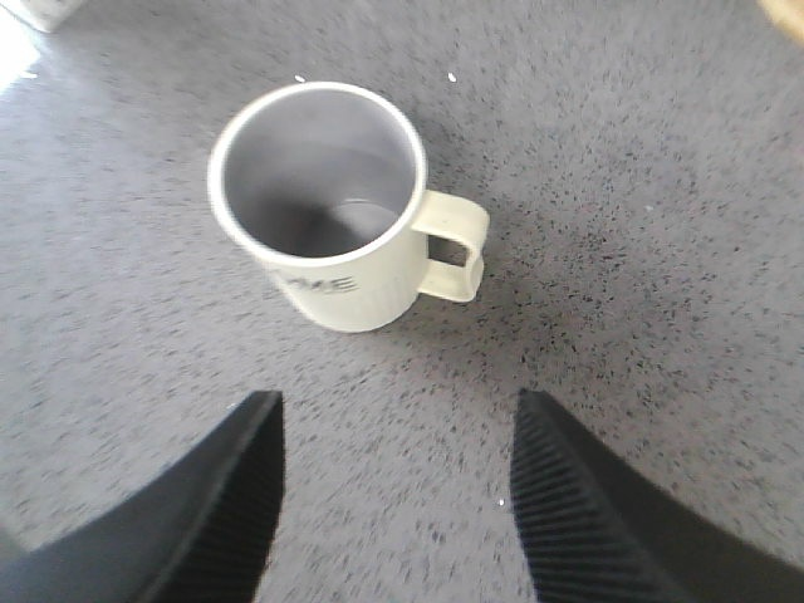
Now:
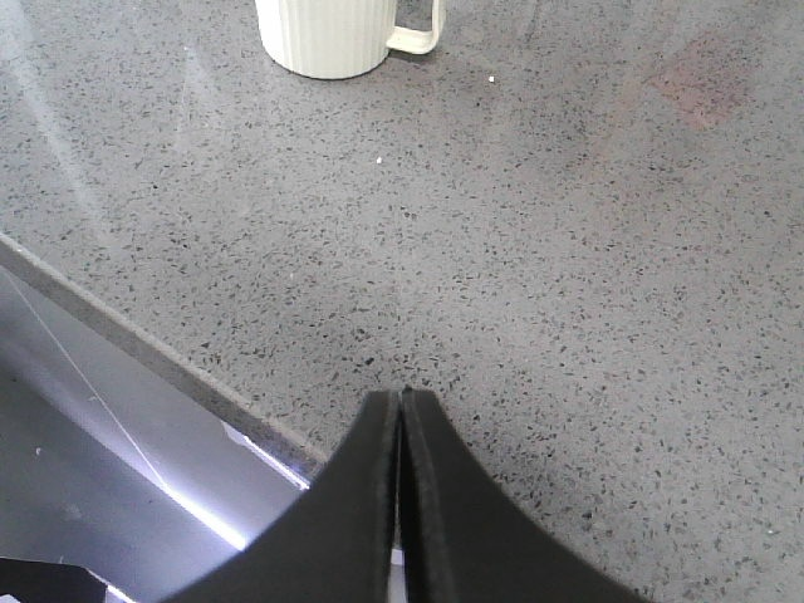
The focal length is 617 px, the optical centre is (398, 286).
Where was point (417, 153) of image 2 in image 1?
[449, 443]
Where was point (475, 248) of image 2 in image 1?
[505, 592]
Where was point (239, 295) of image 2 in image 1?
out of view
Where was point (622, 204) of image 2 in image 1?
hidden
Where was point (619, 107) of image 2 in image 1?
[697, 357]
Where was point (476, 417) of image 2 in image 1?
out of view
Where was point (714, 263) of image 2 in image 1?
out of view
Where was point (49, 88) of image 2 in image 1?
[80, 362]
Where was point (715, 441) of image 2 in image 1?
out of view
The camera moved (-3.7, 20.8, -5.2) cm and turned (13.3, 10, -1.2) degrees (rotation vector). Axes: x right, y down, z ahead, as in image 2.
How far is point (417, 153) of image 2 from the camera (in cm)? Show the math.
Same point in image 1: (449, 443)
Lens distortion: small
Corrected for the turn = (449, 443) rotated by (-13.3, -10, 1.2) degrees = (335, 609)
Shift in y = 609 - 153 = 456 px
Pixels from centre = 609 - 286 = 323 px
Depth = (focal length * move down - pixels from centre * move ahead) / shift = (617 * 20.8 - 323 * (-5.2)) / 456 = (12833.6 - (-1679.6)) / 456 = 14513.2 / 456 = 31.8 cm
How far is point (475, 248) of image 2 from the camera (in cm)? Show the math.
Same point in image 1: (505, 592)
Lens distortion: small
Corrected for the turn = (505, 592) rotated by (-13.3, -10, 1.2) degrees = (395, 792)
Shift in y = 792 - 248 = 544 px
Pixels from centre = 792 - 286 = 506 px
Depth = (focal length * move down - pixels from centre * move ahead) / shift = (617 * 20.8 - 506 * (-5.2)) / 544 = (12833.6 - (-2631.2)) / 544 = 15464.8 / 544 = 28.4 cm
